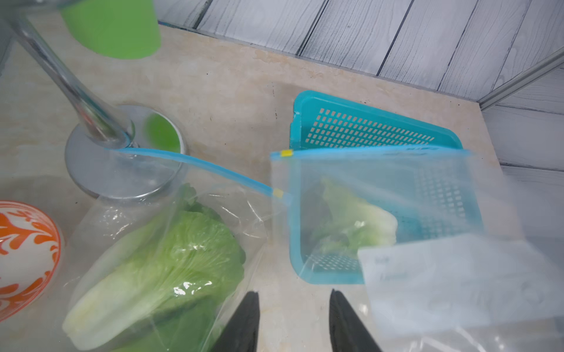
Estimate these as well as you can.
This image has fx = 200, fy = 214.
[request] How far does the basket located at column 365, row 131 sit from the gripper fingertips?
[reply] Approximately 32.8 cm
